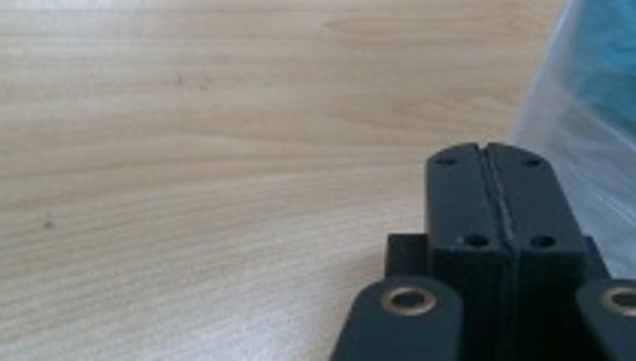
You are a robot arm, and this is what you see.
The surface at [455, 31] appears at a camera distance of 0.356 metres.
The vector from the surface at [361, 19] to the surface at [455, 31] has a length of 0.058 metres.
Seen from the camera, of the surface at [155, 95] and the surface at [361, 19] the further one is the surface at [361, 19].
